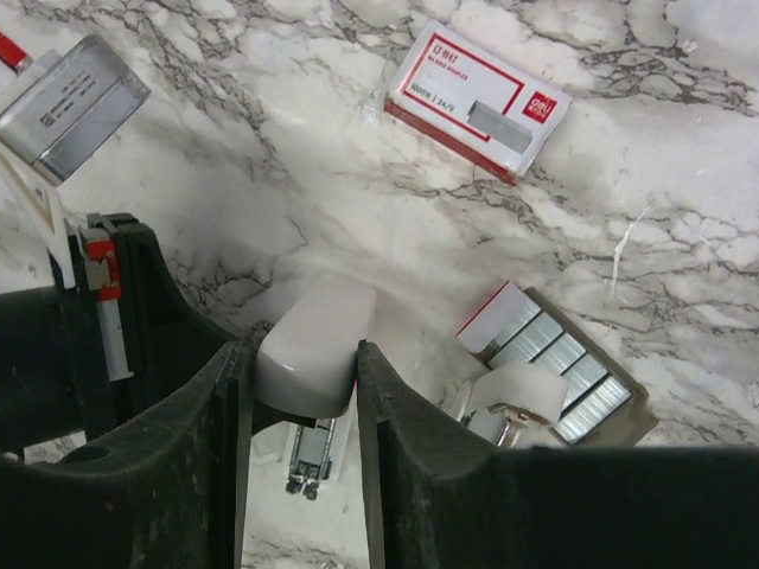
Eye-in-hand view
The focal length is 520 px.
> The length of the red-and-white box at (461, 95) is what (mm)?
67 millimetres.
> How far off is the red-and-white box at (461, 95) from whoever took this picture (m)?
0.21 metres.
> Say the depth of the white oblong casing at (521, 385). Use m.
0.17 metres.
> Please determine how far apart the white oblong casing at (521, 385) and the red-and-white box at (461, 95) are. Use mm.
120 millimetres.
